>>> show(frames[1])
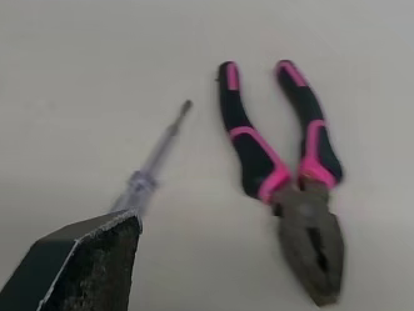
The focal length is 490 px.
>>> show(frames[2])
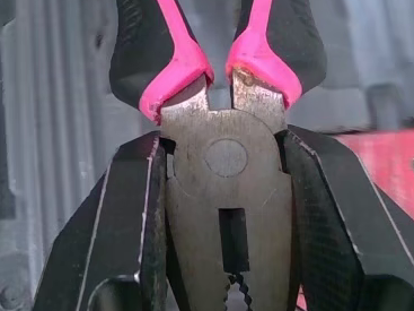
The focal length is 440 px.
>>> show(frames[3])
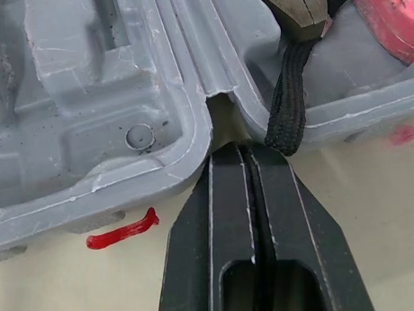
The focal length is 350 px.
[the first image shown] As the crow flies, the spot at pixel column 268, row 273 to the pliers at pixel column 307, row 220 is 3.0 cm.
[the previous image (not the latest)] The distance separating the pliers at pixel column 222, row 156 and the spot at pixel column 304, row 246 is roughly 2.1 cm.
